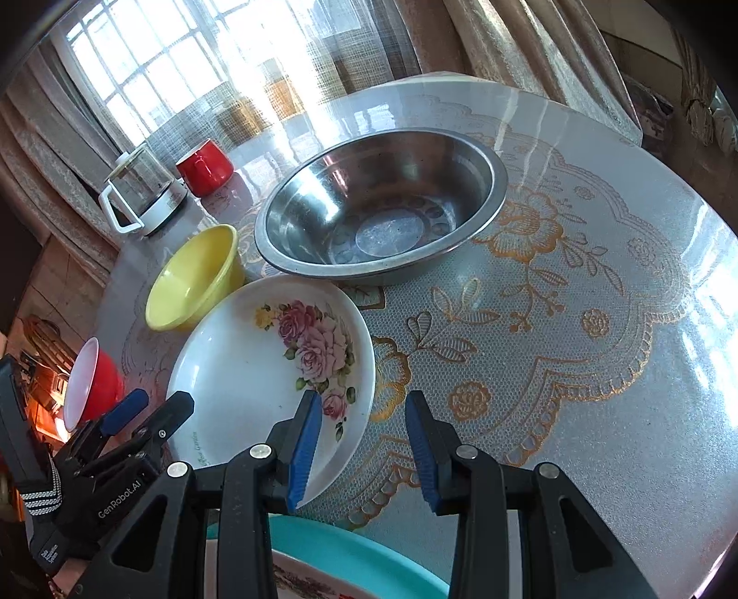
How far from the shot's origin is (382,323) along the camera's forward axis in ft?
0.573

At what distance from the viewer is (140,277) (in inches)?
13.92

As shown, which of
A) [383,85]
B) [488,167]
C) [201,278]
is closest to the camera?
[488,167]

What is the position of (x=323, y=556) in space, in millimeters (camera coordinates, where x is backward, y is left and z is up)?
(-101, 19, -115)

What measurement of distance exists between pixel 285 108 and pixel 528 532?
3.423 ft

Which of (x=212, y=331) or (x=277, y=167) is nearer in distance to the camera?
(x=212, y=331)

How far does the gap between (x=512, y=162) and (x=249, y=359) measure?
30.1cm

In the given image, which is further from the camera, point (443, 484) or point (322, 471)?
point (322, 471)

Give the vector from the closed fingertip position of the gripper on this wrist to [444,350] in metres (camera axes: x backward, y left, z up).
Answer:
(-0.024, -0.044, 0.020)

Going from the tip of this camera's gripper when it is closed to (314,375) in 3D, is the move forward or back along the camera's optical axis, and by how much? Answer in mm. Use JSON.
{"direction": "forward", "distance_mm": 35}

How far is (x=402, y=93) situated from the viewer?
43.7 cm

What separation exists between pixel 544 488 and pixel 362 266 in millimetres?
115

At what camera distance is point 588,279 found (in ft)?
0.469

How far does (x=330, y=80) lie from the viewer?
0.680 metres

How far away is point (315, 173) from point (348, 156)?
0.106 feet

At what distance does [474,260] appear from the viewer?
0.179 meters

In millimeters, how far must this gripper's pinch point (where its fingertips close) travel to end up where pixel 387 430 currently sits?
26

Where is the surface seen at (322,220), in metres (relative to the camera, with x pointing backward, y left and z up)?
(-0.222, 0.034, 0.083)

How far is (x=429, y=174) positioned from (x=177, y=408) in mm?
254

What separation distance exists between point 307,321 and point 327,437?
3.02 inches

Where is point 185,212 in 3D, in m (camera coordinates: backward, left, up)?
(-0.422, 0.330, 0.202)

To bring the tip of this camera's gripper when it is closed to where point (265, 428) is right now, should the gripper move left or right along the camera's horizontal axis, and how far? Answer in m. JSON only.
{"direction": "left", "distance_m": 0.062}

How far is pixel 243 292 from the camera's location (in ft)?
0.637

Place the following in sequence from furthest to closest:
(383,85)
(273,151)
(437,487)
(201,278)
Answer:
(383,85) > (273,151) > (201,278) > (437,487)

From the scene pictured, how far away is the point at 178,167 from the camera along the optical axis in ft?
1.197

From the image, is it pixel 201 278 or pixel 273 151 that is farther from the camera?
pixel 273 151

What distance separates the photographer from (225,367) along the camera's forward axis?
0.191 metres
